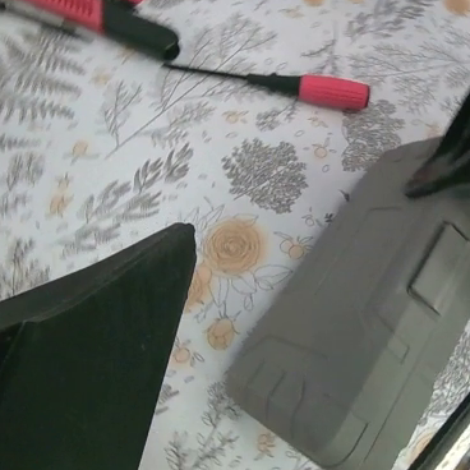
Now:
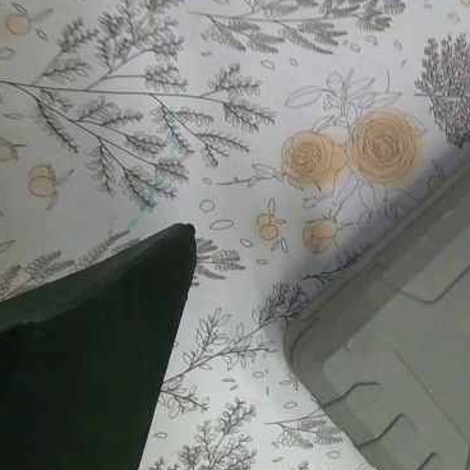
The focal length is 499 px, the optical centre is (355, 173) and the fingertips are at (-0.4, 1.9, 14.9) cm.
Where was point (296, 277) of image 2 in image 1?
[221, 374]
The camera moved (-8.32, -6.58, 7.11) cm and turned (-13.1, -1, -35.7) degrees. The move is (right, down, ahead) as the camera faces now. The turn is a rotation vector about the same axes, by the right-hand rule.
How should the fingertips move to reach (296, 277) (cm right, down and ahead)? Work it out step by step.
Same point in image 1: (221, 374)
Lens distortion: small
Corrected for the turn = (221, 374) rotated by (13.1, 1, 35.7) degrees = (181, 151)
Disparity in y = 151 − 277 = -126 px
Pixels from centre = 151 − 173 = -22 px
Depth = (focal length × move down − pixels from centre × move ahead) / disparity = (499 × (-6.58) − (-22) × 7.11) / (-126) = (-3283.42 − (-156.42)) / (-126) = -3127 / (-126) = 24.8 cm
Right of the camera = (x − centre x) × depth / focal length = (296 − 355) × 24.8 / 499 = -2.9 cm
Down from the camera = (y − centre y) × depth / focal length = (277 − 173) × 24.8 / 499 = 5.2 cm
From the fingertips = (right, down, depth) − fingertips = (-2.9, 5.2, 24.8) − (-0.4, 1.9, 14.9) = (-2.5, 3.3, 9.9) cm
If I closed now, would that point be between the fingertips? no
